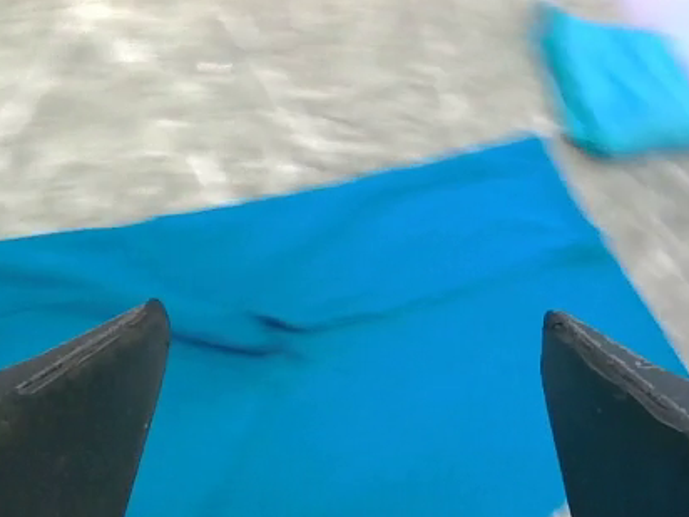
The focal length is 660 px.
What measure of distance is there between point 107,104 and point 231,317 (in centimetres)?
18.5

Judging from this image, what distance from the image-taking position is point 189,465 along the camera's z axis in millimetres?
412

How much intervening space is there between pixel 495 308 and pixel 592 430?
0.459 meters

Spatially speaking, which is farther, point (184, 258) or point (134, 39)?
point (134, 39)

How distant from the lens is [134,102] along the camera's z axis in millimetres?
499

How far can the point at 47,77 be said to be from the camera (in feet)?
1.567

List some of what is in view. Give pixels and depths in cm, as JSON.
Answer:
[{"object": "folded teal t-shirt", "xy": [617, 91], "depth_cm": 73.2}]

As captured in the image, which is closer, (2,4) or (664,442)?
(664,442)

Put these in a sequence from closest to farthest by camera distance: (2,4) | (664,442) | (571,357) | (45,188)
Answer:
(664,442), (571,357), (45,188), (2,4)

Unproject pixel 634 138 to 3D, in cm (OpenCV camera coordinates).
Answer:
(32.3, -13.4, 70.8)

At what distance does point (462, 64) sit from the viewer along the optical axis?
2.218 ft

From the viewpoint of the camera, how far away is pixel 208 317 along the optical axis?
45.1cm

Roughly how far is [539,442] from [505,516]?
0.069m

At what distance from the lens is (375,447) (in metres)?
0.467

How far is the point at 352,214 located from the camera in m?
0.537

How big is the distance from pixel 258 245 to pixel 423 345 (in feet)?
0.497

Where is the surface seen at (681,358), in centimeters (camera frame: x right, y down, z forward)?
(33.7, 10.1, 63.8)

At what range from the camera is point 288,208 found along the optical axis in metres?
0.514
